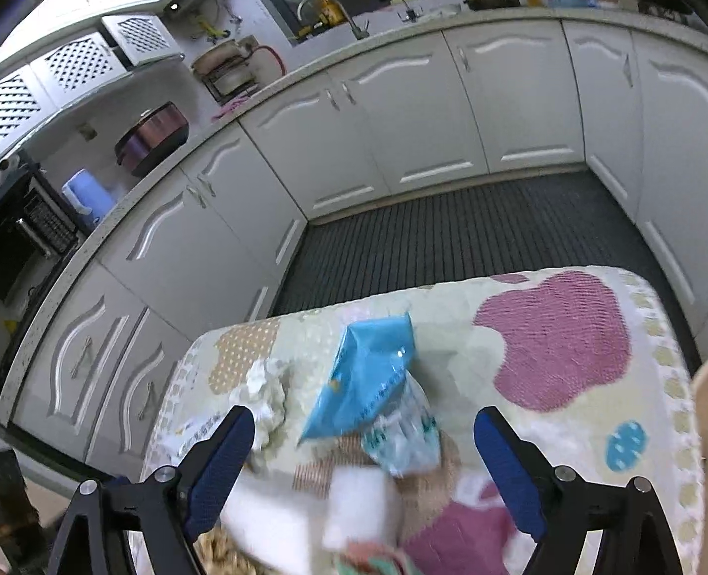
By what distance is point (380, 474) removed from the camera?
0.16 meters

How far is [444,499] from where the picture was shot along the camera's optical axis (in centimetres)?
15.2

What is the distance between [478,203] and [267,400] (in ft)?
3.84

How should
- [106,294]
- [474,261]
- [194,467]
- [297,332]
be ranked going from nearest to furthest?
[194,467] < [297,332] < [106,294] < [474,261]

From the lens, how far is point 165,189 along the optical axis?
0.81m

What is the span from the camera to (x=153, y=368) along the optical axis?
67.9 centimetres

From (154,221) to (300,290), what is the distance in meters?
0.66

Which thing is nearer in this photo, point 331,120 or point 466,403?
point 466,403

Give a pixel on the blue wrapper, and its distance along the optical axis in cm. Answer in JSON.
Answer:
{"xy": [367, 373], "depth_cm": 18.8}

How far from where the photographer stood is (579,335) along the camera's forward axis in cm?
18.1

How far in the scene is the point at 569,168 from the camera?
1.03m

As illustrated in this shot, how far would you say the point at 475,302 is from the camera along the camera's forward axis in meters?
0.24

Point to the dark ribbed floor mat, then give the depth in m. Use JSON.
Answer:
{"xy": [456, 235], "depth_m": 1.078}

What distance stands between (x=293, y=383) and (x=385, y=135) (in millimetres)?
1152

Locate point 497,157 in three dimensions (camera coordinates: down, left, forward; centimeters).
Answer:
(-57.3, -59.8, 111.2)

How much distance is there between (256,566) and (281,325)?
25.0 cm

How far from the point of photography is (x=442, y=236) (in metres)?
1.11

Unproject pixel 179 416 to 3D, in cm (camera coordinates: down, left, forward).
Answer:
(15.8, 22.7, 32.2)

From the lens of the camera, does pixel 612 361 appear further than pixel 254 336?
No
